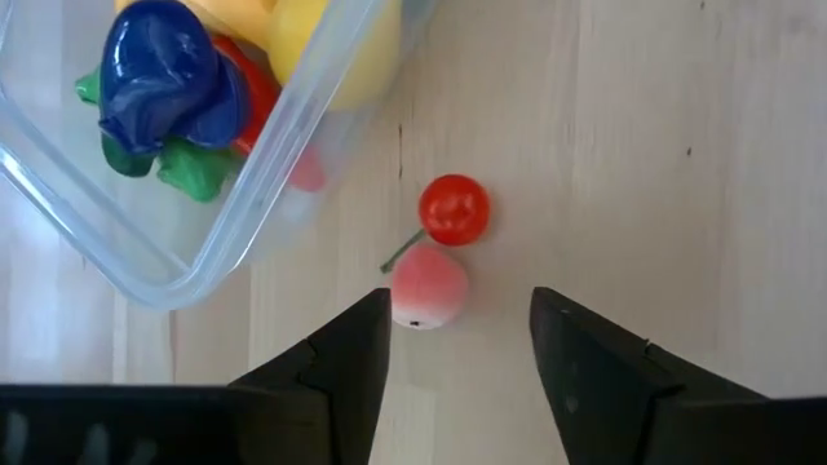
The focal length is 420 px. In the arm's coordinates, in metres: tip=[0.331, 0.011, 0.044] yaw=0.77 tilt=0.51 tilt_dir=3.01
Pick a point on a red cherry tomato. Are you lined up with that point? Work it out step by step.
Red cherry tomato: pixel (455, 211)
Where the gripper would land: (489, 292)
Gap right in the image ≈ -0.008 m
Gap up in the image ≈ 0.029 m
Image right, in the arm's axes = (cos(yaw), sin(yaw)) = (cos(0.77), sin(0.77)) = (0.718, 0.696)
Image up, in the arm's axes = (-sin(yaw), cos(yaw)) = (-0.696, 0.718)
Move = gap right * image right + gap up * image up = -0.008 * (0.718, 0.696) + 0.029 * (-0.696, 0.718) = (-0.026, 0.015) m
New position = tip + move = (0.331, 0.011) + (-0.026, 0.015) = (0.305, 0.026) m
Length of the move = sqrt((-0.026)^2 + 0.015^2) = 0.030 m
Lined up (within 0.02 m)? 0.030 >= 0.02, so no
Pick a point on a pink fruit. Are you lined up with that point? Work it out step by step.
Pink fruit: pixel (428, 287)
Where the gripper would land: (489, 292)
Gap right in the image ≈ -0.017 m
Gap up in the image ≈ 0.003 m
Image right, in the arm's axes = (cos(yaw), sin(yaw)) = (cos(0.77), sin(0.77)) = (0.718, 0.696)
Image up, in the arm's axes = (-sin(yaw), cos(yaw)) = (-0.696, 0.718)
Move = gap right * image right + gap up * image up = -0.017 * (0.718, 0.696) + 0.003 * (-0.696, 0.718) = (-0.014, -0.010) m
New position = tip + move = (0.331, 0.011) + (-0.014, -0.010) = (0.317, 0.001) m
Length of the move = sqrt((-0.014)^2 + (-0.010)^2) = 0.017 m
Lined up (within 0.02 m)? 0.017 < 0.02, so yes
